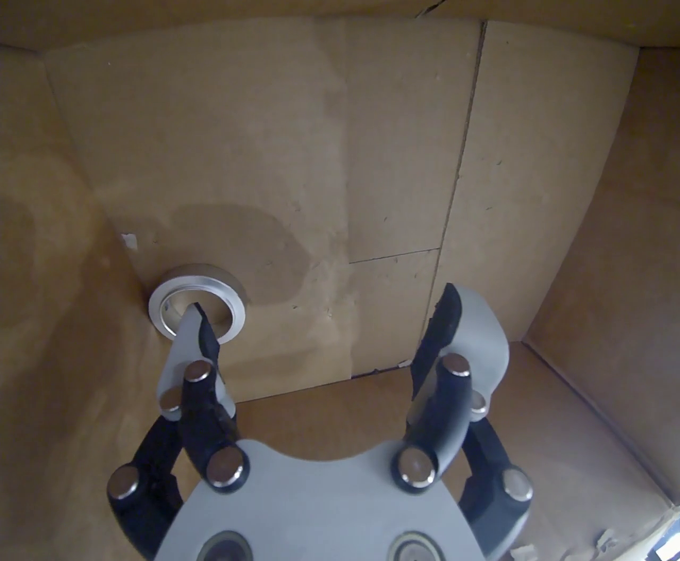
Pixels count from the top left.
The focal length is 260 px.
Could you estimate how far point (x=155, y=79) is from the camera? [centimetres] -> I'd say 9.1 cm.
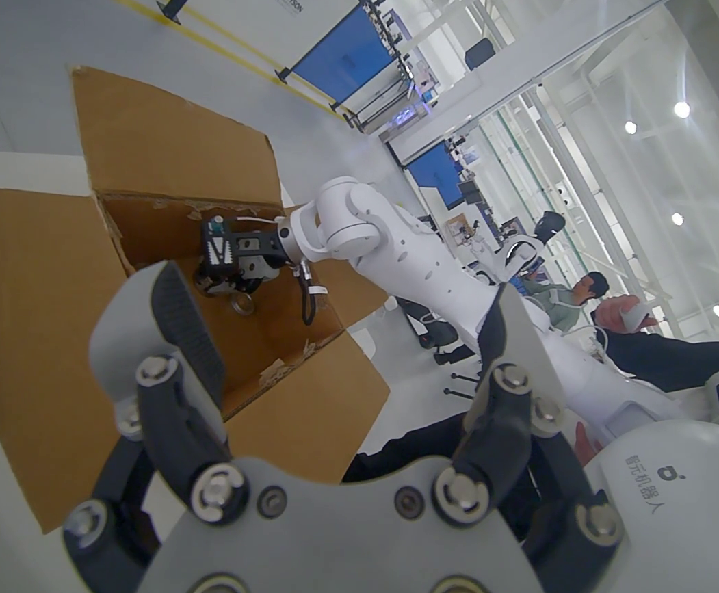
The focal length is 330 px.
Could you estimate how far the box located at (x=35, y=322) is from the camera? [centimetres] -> I'd say 19.1 cm.
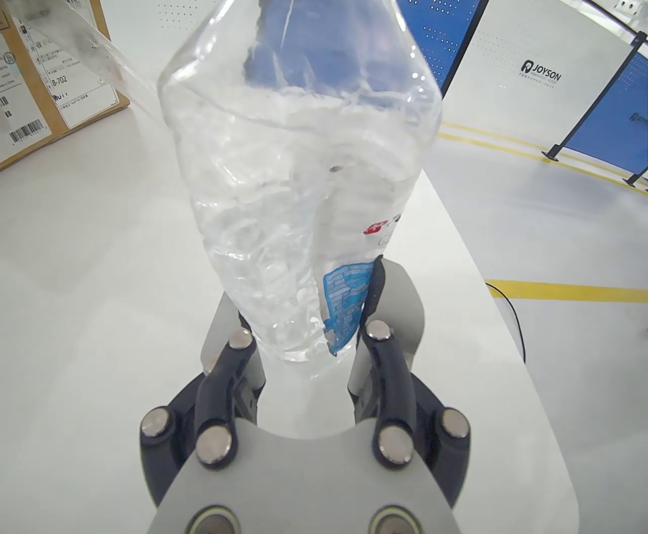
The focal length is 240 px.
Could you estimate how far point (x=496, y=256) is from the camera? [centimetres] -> I'd say 123.3 cm.
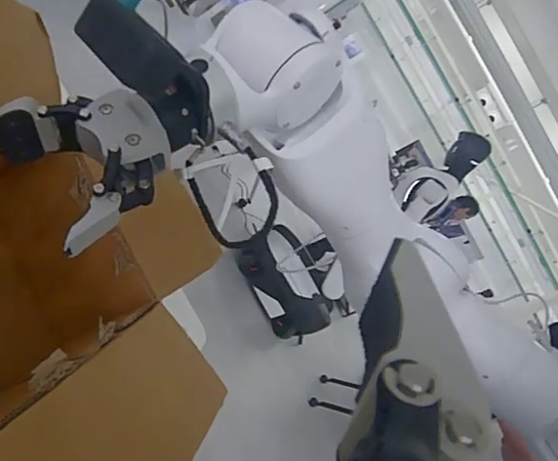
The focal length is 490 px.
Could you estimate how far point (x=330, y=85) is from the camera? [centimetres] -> I'd say 41.3 cm.
